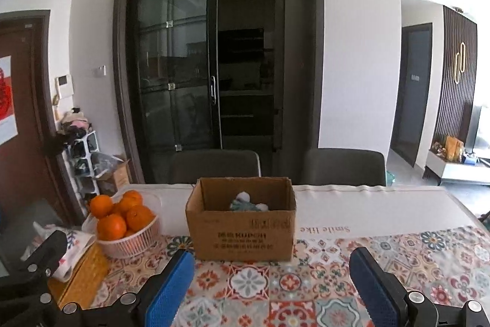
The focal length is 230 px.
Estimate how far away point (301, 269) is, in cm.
51.0
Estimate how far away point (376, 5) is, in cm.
108.6
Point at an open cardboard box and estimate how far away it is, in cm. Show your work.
Location: (242, 226)
Endpoints: (187, 221), (295, 218)
Size in the image = sqrt((295 - 187)^2 + (221 - 218)^2) = 108 px
Actual size: about 22.9 cm
Depth = focal length * actual size / size in the image = 230 * 22.9 / 108 = 48.8 cm
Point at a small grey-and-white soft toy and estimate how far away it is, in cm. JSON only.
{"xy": [247, 204], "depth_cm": 56.5}
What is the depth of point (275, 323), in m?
0.39
